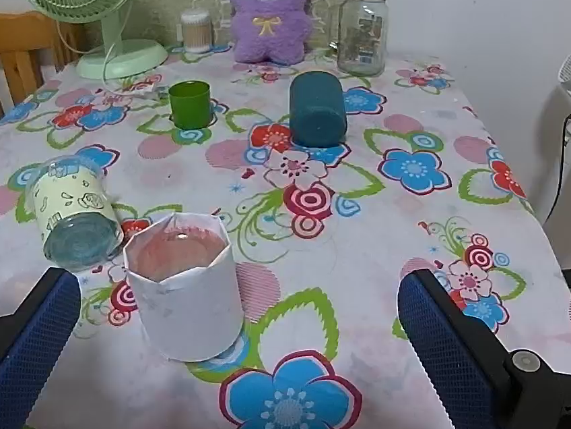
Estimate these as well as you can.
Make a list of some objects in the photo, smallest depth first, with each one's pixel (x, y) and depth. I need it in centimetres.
white paper-wrapped cup: [193, 314], 22.2 cm
glass jar with label: [79, 227], 29.8 cm
green cup: [190, 100], 49.4 cm

